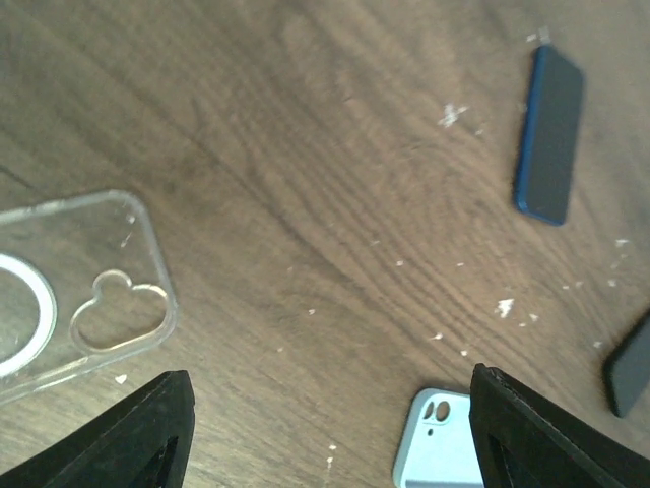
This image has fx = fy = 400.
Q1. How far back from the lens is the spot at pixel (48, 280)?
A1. 177 millimeters

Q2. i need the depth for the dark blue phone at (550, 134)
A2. 339 millimeters

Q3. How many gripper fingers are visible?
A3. Two gripper fingers.

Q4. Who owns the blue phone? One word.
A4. Unknown

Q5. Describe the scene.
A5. A worn brown wood-grain surface with pale specks holds a few flat items. A clear case with a white ring is on the left, a dark blue phone is at the upper right, and a light blue item with camera-style holes is at the bottom, partly hidden by a black gripper finger. A dark object is cut off at the right edge.

